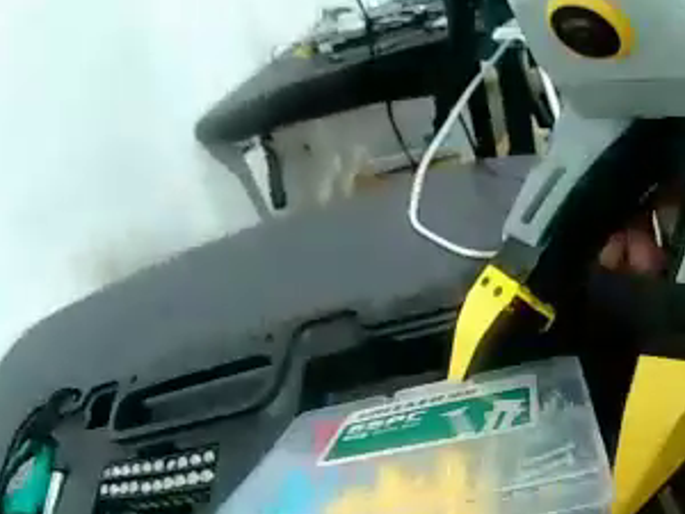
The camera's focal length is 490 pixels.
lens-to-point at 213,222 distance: 111.7 centimeters.
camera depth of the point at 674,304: 10.5 centimeters.
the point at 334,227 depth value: 37.0 centimeters.
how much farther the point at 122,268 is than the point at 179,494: 62.2 centimeters.
